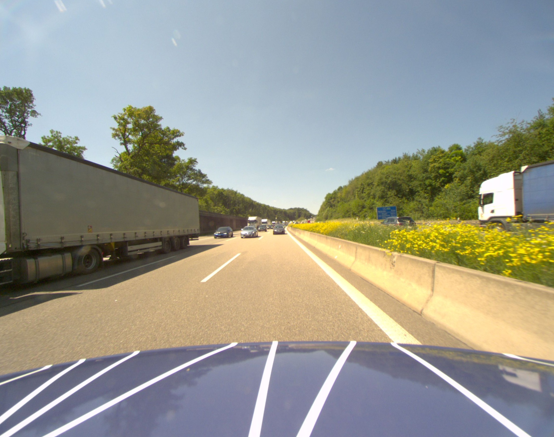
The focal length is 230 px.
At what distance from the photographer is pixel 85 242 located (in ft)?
25.9

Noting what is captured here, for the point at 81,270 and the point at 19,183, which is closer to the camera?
the point at 19,183

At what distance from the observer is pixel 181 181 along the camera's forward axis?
55.6 meters

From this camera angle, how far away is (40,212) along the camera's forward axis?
6498 millimetres

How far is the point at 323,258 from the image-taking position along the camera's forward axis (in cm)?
1046

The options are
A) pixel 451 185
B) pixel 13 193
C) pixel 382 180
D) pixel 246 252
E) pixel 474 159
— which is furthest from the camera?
pixel 382 180

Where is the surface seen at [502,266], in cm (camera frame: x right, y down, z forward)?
(282, 61, 289)

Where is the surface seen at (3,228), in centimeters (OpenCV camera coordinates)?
(-672, 25, 562)

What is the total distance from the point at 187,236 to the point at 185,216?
159 cm

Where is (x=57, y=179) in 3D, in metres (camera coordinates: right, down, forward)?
(-6.71, -1.17, 7.05)

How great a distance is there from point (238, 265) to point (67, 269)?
5.54m

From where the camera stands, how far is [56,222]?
694 cm

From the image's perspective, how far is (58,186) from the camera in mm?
7057

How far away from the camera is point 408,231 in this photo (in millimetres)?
6530

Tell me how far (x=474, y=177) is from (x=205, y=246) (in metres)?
48.8

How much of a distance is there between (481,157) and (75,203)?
171 feet

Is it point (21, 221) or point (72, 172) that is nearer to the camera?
point (21, 221)

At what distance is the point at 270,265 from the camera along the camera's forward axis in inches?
362

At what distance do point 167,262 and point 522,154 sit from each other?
46.8 m

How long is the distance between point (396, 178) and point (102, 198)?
7141cm

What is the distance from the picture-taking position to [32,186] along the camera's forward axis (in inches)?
248

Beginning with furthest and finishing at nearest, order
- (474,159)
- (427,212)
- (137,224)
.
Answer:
(427,212) → (474,159) → (137,224)

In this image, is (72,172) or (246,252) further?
(246,252)
